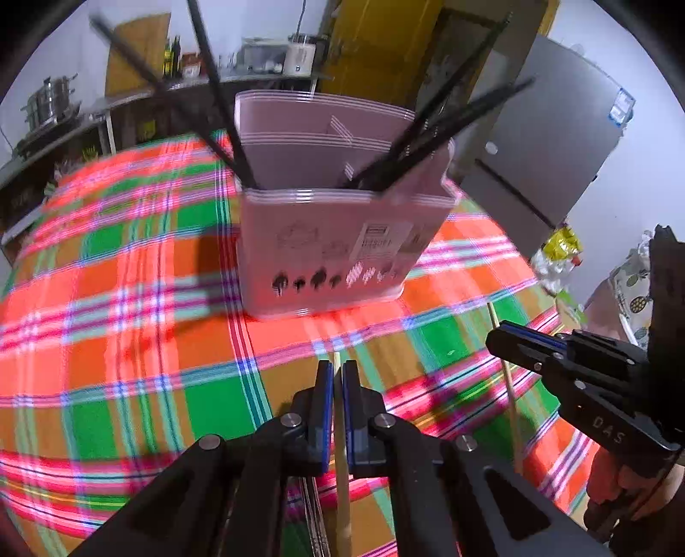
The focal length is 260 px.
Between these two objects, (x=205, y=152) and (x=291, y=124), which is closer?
(x=291, y=124)

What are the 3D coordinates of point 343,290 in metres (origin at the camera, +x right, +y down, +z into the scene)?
(0.003, -0.008, 0.210)

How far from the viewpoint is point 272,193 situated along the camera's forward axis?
11.6 centimetres

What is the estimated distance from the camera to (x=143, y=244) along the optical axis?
0.197m

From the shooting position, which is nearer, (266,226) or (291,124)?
(266,226)

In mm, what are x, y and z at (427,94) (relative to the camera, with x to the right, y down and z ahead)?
(1193, -2781, 2622)

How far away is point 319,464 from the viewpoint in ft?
0.219

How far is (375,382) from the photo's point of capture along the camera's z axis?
0.620ft

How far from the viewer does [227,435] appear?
14.3cm

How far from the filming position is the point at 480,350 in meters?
0.228

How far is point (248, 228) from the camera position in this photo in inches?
5.16

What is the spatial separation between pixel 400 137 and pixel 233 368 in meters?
0.177

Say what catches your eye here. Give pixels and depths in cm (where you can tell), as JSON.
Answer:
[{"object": "pink utensil basket", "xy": [338, 239], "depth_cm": 15.7}, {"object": "pale wooden chopstick", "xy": [341, 480]}, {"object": "grey fridge", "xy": [553, 145]}]

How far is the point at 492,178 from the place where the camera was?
3.059ft

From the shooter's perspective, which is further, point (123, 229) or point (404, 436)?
point (123, 229)

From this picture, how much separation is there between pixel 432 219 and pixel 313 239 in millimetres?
82

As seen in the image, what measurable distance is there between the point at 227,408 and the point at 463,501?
0.150 metres

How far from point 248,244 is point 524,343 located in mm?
172
